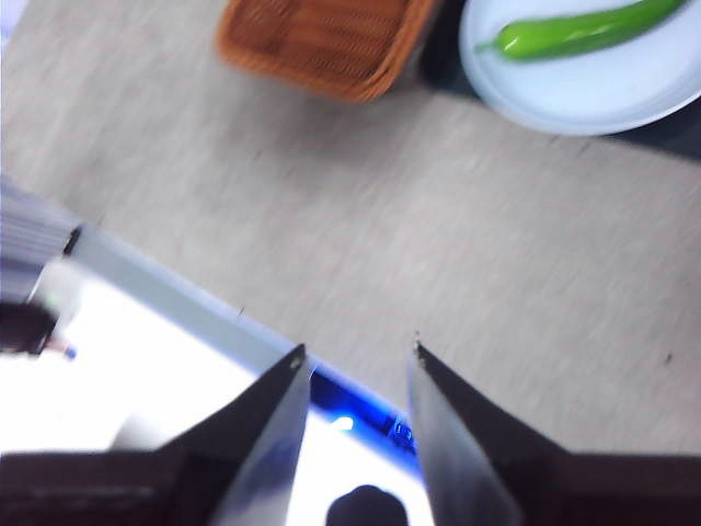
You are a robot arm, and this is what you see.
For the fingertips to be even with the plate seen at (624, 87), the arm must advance 11.4 inches.
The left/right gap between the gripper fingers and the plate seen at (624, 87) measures 7.8 inches to the right.
